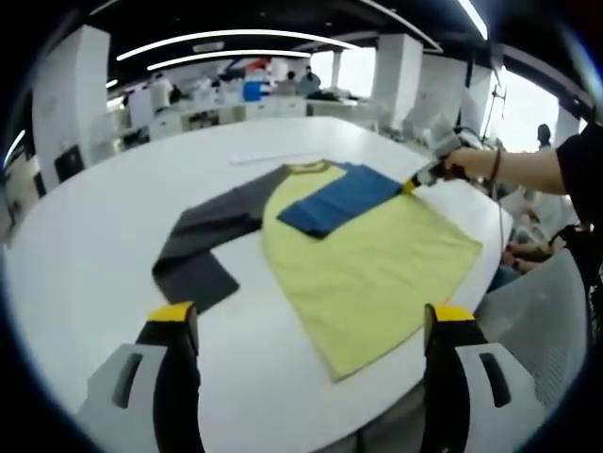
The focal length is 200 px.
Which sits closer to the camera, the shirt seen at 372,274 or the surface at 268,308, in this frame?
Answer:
the surface at 268,308
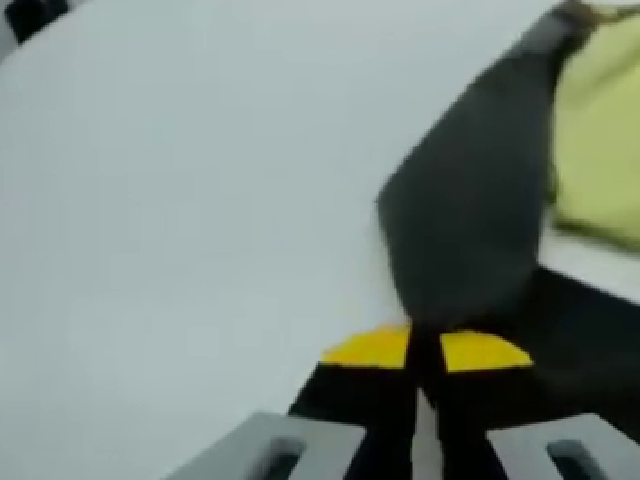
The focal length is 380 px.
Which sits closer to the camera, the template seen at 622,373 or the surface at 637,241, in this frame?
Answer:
the template seen at 622,373
